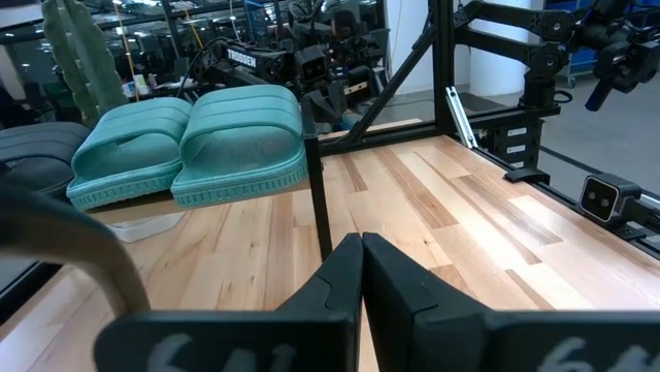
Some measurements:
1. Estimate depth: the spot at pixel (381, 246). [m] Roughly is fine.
0.09 meters
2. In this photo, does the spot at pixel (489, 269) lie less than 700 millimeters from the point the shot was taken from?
yes
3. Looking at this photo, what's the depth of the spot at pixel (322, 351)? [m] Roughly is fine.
0.03 meters
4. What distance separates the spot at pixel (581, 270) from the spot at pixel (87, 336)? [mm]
520 millimeters
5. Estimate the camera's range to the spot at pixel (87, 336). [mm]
352 millimeters
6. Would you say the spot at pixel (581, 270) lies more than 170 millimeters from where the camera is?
yes
